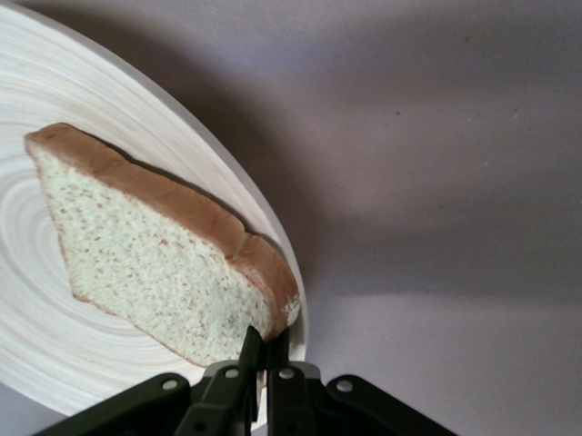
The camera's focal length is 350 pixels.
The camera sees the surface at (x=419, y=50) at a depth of 13.5 centimeters.
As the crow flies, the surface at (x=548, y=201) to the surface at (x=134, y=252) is 18.6 centimeters.
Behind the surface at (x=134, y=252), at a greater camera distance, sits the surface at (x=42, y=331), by 11.0 centimeters.
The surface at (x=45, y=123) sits 16.4 centimeters from the camera.
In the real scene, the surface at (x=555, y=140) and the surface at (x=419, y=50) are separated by 6.6 centimeters, point to point.
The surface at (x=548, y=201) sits 15.3 centimeters from the camera.
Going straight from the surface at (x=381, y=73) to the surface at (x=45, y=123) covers 15.4 centimeters.
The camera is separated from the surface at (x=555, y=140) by 14.1 centimeters.
